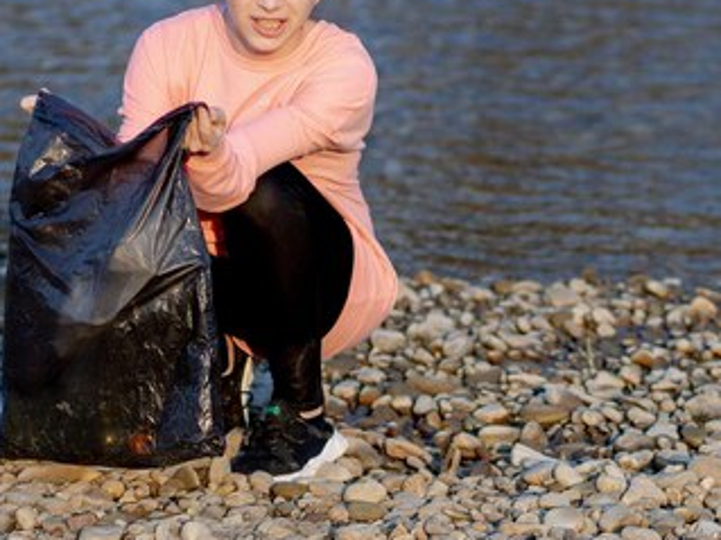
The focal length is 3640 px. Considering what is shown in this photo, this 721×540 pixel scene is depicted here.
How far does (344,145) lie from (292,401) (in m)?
0.86

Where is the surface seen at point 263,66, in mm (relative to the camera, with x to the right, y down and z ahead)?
(-292, -611, 10938)

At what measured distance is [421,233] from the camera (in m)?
17.9

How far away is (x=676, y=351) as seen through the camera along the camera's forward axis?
14394mm

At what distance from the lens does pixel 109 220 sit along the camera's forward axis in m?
10.0

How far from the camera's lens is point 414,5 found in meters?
27.5

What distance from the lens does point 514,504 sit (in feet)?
35.7

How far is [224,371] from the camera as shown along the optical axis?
11362mm

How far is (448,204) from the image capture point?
743 inches

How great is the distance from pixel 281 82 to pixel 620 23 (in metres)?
16.4

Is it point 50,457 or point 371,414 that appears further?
point 371,414

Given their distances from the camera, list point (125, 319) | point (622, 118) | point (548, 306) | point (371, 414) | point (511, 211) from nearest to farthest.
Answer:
point (125, 319), point (371, 414), point (548, 306), point (511, 211), point (622, 118)

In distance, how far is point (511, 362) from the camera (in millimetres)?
14135

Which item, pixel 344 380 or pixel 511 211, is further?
pixel 511 211

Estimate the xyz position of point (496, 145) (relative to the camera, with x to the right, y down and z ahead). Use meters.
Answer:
(0.78, -0.71, 20.96)

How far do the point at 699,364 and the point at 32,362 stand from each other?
178 inches

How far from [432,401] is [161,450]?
2.74 metres

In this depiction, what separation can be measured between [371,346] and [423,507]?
11.2 feet

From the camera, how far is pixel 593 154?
20.8m

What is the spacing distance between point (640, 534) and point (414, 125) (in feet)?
36.6

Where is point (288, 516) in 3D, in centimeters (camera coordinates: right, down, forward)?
(-21, 72, 1069)

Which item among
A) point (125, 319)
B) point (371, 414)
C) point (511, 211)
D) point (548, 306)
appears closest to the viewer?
point (125, 319)
